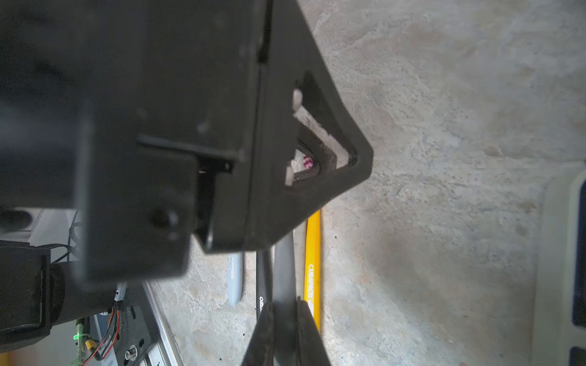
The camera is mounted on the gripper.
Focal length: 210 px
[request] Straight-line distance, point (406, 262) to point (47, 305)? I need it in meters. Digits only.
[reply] 0.339
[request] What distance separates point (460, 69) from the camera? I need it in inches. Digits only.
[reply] 5.8
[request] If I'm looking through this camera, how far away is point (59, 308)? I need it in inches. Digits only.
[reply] 8.7
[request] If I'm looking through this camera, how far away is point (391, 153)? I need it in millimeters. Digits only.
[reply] 159
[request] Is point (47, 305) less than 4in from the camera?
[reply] no
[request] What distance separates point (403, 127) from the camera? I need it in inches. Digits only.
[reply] 6.2
